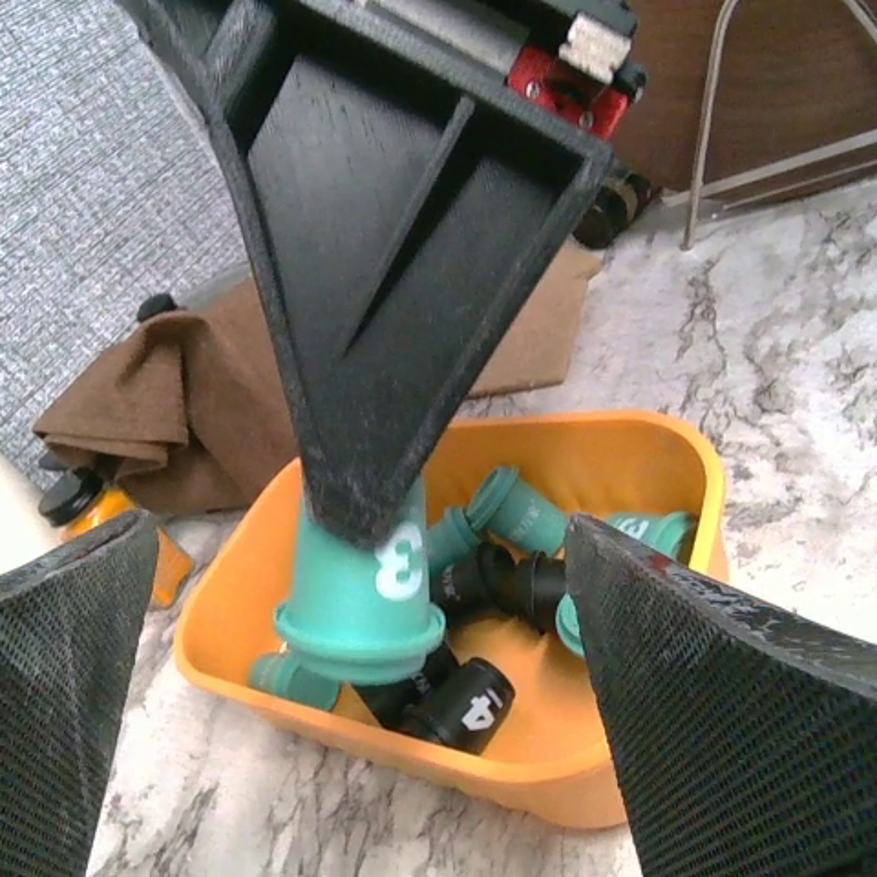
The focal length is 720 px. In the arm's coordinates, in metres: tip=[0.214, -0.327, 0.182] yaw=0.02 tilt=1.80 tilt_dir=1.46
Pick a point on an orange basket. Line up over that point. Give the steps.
Orange basket: at (607, 450)
Going straight down, the gripper lands at: (539, 783)
Offset right in the picture ≈ 0.056 m
Offset up in the picture ≈ 0.147 m
Picture right, in the arm's axes = (cos(yaw), sin(yaw)) = (cos(0.02), sin(0.02)) = (1.000, 0.020)
Picture up, in the arm's axes = (-sin(yaw), cos(yaw)) = (-0.020, 1.000)
Move = offset right * picture right + offset up * picture up = 0.056 * (1.000, 0.020) + 0.147 * (-0.020, 1.000) = (0.053, 0.148) m
Goal = tip + move = (0.214, -0.327) + (0.053, 0.148) = (0.267, -0.179) m
Length of the move = sqrt(0.053^2 + 0.148^2) = 0.157 m
Lined up before moving (within 0.02 m)? 0.157 >= 0.02, so no
